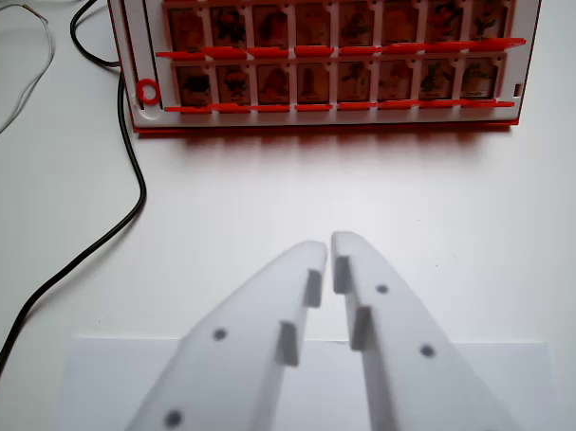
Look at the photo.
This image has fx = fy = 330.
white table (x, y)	(444, 201)
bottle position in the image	not in this picture
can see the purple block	no
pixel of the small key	no small key visible
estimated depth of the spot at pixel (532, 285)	8 inches
